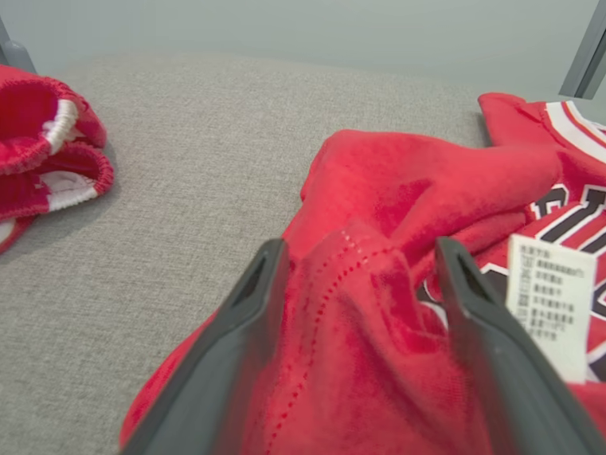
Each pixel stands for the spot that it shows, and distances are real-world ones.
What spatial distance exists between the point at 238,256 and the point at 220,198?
4.5 centimetres

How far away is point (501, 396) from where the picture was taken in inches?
2.43

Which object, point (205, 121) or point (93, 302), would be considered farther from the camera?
point (205, 121)

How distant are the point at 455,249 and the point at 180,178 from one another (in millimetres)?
181

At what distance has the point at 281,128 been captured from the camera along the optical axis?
0.274 m

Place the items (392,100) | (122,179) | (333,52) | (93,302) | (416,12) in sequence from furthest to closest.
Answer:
1. (333,52)
2. (416,12)
3. (392,100)
4. (122,179)
5. (93,302)

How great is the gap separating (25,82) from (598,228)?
0.259 meters

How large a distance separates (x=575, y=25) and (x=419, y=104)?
1.426 feet

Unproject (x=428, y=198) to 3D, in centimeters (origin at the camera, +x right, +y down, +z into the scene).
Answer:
(4.6, -1.1, 13.8)

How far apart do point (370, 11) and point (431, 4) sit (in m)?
0.092

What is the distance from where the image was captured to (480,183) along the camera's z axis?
0.139 meters

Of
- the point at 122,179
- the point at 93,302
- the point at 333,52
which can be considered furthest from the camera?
the point at 333,52

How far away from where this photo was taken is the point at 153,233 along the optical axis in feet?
0.674

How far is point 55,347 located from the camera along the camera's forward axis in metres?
0.166

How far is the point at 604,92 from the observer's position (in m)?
0.573

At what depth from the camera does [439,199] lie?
5.33 inches

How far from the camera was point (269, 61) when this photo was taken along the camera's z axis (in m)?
0.388

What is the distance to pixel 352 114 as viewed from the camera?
291mm

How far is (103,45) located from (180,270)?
26.97 inches

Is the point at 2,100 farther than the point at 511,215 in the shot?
Yes

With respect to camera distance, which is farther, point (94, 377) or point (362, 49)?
point (362, 49)

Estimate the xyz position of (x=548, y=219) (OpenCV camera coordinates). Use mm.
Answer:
(111, -3, 160)

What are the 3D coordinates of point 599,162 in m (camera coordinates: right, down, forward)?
(0.152, -0.033, 0.175)
